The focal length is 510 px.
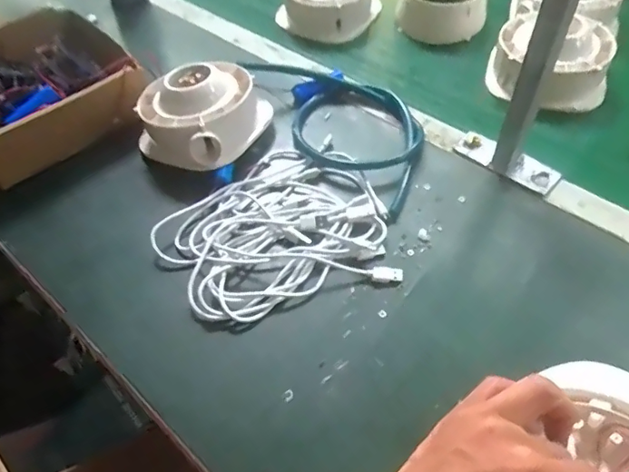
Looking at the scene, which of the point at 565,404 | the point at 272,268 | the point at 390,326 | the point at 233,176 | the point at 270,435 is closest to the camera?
the point at 565,404

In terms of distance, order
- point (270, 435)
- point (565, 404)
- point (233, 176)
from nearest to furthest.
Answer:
point (565, 404)
point (270, 435)
point (233, 176)

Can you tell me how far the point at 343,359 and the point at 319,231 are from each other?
0.133m

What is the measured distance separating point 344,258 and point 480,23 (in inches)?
17.00

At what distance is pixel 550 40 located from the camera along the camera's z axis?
16.83 inches

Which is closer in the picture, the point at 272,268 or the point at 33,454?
the point at 272,268

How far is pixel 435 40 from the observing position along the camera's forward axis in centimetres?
72.8

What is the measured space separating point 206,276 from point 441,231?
0.232 metres

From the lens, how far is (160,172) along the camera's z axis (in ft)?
1.950

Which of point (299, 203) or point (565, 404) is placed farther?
point (299, 203)

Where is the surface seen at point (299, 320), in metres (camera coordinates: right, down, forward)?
(-0.013, 0.076, 0.456)

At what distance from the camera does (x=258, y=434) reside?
40.1 centimetres

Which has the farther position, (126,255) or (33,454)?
(33,454)

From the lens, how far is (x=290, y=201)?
53.8cm

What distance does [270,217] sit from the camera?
52.3 centimetres

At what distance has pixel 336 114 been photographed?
61.9 centimetres

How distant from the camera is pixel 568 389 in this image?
31.3 cm

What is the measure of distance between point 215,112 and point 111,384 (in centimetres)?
35.1

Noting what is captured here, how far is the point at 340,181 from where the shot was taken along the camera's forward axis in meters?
0.555

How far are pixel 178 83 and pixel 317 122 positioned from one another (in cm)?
16.7

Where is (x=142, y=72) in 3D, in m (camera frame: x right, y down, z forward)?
(-0.215, -0.205, 0.633)

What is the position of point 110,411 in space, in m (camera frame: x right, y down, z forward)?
(-0.243, 0.209, 0.601)

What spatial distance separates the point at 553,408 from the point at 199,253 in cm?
33.9
